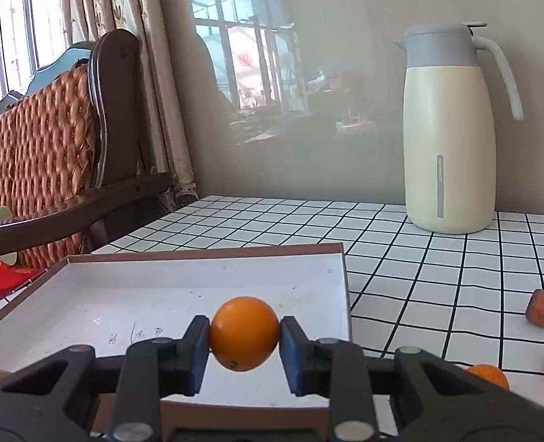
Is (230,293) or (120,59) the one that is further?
(120,59)

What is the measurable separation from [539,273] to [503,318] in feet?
0.347

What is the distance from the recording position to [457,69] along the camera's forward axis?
1.293 ft

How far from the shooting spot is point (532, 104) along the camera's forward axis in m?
0.450

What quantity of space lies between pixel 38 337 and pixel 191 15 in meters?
0.687

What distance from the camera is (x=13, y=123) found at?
36.82 inches

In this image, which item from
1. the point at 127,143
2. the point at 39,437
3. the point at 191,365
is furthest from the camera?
the point at 127,143

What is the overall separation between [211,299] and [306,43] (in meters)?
0.479

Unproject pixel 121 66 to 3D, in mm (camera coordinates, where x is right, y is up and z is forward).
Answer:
(-313, 331, 704)

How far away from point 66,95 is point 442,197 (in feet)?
2.577

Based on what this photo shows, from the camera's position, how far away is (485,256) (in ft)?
1.267

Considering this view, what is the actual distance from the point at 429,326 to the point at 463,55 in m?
0.325

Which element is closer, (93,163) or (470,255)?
(470,255)

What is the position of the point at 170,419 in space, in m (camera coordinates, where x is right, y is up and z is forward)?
(-0.057, -0.113, 0.188)

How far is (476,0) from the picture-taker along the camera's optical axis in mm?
440

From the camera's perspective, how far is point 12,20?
1504mm

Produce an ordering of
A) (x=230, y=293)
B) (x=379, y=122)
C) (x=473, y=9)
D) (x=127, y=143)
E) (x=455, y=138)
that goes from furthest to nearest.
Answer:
(x=127, y=143) → (x=379, y=122) → (x=473, y=9) → (x=455, y=138) → (x=230, y=293)

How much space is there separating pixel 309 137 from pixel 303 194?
112 mm

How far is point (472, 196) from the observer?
43.1cm

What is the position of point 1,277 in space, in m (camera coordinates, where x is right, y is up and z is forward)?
(-0.635, -0.130, 0.715)

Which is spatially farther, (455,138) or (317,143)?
(317,143)

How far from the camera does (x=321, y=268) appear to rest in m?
0.368

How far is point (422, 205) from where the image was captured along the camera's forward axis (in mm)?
469
